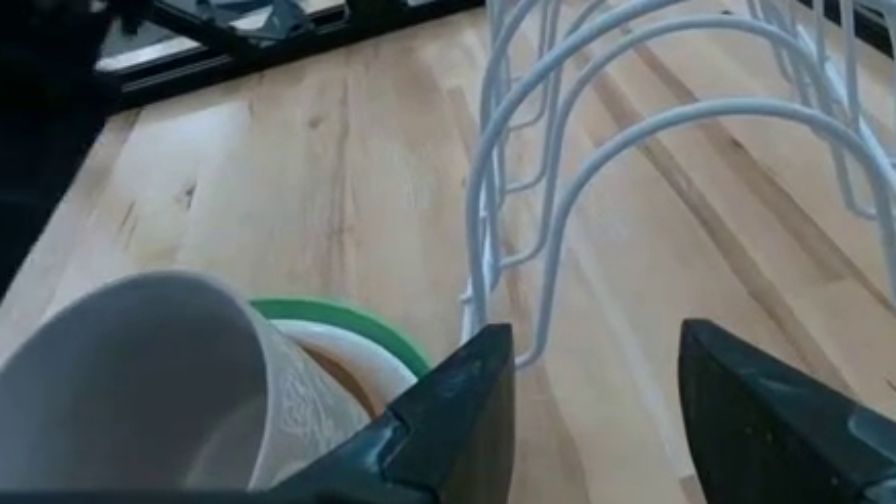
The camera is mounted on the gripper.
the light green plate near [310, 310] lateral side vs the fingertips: Left
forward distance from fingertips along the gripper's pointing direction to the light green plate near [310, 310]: 19.7 cm
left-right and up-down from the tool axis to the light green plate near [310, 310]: 12.0 cm to the left, 8.5 cm down
